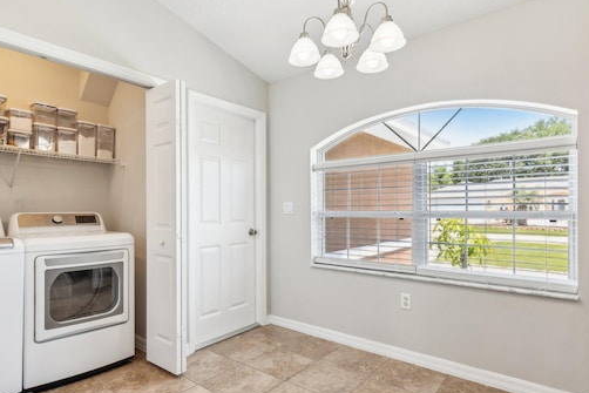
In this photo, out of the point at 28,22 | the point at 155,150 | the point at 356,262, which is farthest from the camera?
the point at 356,262

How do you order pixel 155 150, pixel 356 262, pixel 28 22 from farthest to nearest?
pixel 356 262, pixel 155 150, pixel 28 22

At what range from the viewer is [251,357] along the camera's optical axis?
109 inches

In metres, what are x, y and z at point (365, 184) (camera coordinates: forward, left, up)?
(3.12, -0.61, 0.10)

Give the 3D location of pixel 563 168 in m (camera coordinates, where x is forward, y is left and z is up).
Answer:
(2.28, -1.68, 0.17)

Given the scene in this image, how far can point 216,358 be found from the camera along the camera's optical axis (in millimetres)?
2745

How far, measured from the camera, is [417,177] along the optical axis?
2818mm

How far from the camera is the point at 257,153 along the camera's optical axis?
357 cm

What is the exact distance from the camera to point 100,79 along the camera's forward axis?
327cm

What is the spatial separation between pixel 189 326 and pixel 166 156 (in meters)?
1.42

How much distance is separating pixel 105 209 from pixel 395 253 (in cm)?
277

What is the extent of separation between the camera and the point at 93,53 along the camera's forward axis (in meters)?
2.35

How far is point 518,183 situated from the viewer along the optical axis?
7.91ft

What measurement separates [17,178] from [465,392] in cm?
376

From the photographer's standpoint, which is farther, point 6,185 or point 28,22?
point 6,185

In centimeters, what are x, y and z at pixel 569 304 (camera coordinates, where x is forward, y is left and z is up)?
(214, -164, -65)

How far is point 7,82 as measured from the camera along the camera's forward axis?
2.91m

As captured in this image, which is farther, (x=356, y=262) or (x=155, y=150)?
(x=356, y=262)

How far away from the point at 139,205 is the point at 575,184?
3.17 meters

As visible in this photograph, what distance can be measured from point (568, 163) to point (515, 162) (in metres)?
0.28

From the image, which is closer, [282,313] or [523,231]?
[523,231]

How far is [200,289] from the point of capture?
9.92 feet

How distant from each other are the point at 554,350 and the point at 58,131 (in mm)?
3961
